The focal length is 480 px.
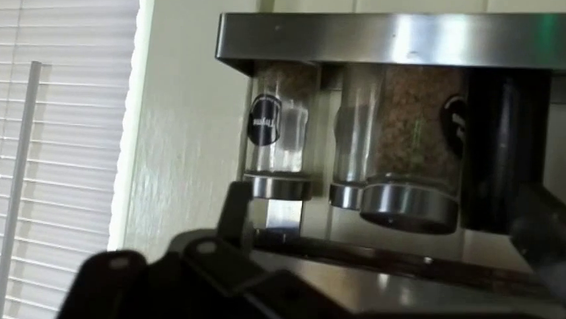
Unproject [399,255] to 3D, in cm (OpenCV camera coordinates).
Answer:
(7.3, 6.0, 30.4)

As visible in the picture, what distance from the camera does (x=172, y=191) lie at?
0.35 m

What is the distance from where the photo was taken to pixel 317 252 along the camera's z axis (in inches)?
12.39

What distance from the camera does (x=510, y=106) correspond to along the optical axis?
0.781 feet

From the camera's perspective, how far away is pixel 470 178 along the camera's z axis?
24.6 cm

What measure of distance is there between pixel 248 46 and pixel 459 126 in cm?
11.6

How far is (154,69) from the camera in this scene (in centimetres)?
36.3

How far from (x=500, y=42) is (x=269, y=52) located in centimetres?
11.3

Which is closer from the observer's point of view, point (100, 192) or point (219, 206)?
point (219, 206)

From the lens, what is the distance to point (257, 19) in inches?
10.12

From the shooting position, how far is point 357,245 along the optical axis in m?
0.32

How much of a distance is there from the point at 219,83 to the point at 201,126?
1.28 inches

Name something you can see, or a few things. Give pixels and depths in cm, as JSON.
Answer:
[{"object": "black container", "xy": [504, 124], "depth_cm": 23.8}, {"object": "bottle", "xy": [418, 131], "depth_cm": 22.6}, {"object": "lowest shelf", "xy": [339, 42], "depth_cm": 24.2}, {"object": "slim jar", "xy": [354, 131], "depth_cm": 27.6}]

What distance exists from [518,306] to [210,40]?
256 millimetres

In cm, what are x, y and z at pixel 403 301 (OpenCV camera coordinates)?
(6.7, 7.8, 27.0)

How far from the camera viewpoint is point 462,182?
25.0 cm

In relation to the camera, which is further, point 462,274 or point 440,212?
point 462,274

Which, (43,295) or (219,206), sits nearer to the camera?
(219,206)
